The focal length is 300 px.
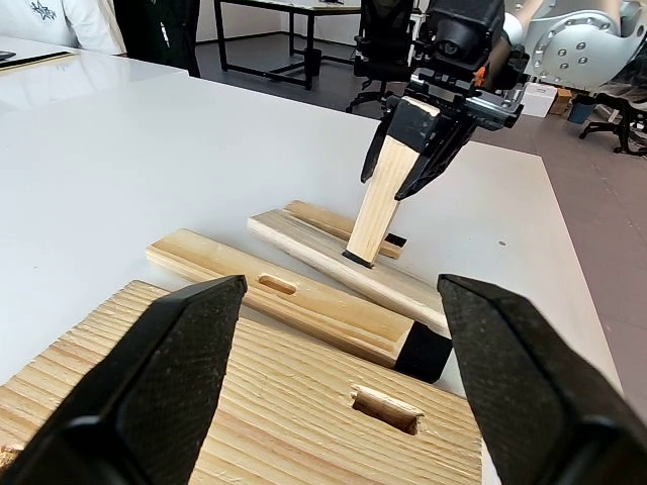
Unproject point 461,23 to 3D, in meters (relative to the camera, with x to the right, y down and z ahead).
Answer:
(0.071, -0.132, 0.169)

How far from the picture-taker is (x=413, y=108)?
0.627 feet

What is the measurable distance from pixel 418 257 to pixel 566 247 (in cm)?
19.1

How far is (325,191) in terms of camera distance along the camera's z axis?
377mm

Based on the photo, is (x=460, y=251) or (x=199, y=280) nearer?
(x=199, y=280)

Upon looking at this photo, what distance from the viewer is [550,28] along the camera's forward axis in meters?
0.22

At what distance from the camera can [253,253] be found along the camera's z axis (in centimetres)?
28.2

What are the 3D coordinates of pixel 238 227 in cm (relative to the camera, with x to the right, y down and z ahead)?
(-9.6, -3.5, 30.8)

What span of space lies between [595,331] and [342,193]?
28.4 cm

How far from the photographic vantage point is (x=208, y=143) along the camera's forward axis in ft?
1.42

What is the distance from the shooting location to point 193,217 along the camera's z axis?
310mm

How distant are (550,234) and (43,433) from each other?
44.8 cm

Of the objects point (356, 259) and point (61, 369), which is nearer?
point (61, 369)

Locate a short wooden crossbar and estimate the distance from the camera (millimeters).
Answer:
[384,192], 226 millimeters

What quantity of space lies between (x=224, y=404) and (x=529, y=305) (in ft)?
0.51

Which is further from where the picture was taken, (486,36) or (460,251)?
(460,251)

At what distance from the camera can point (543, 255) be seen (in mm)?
337

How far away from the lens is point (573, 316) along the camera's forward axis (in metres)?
0.27
